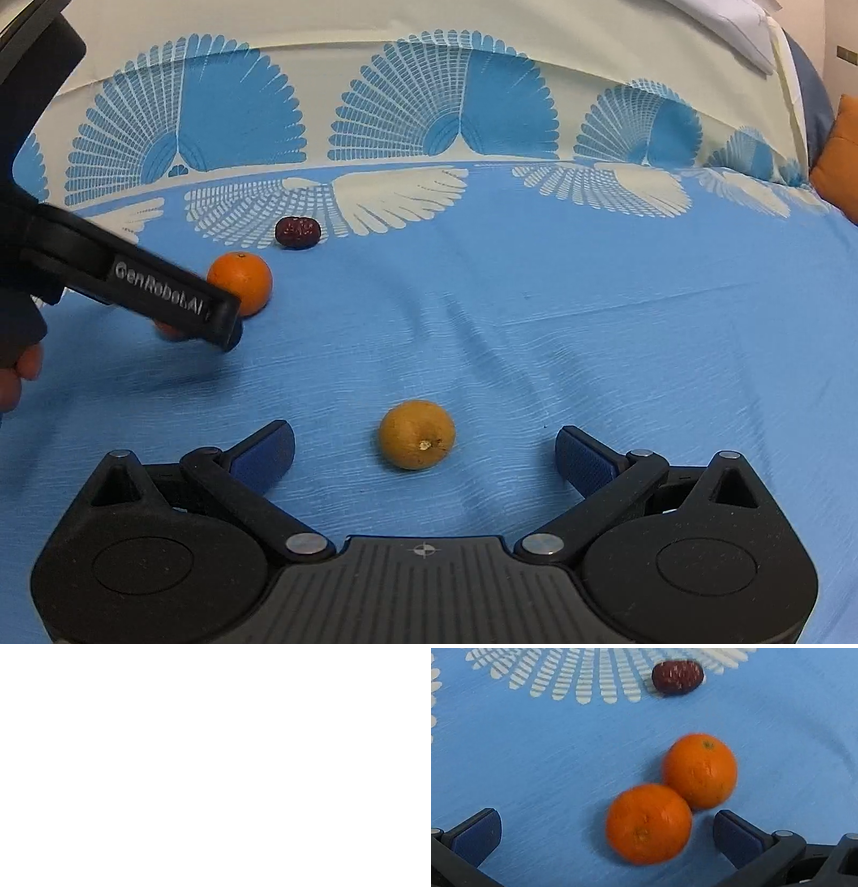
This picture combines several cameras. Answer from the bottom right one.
How about the dark red date seen at (677, 677), does it exceed 0.049 m across? True or false?
False

Looking at this picture, how long is the dark red date seen at (677, 677)? (in metres) A rough figure will do.
0.03 m

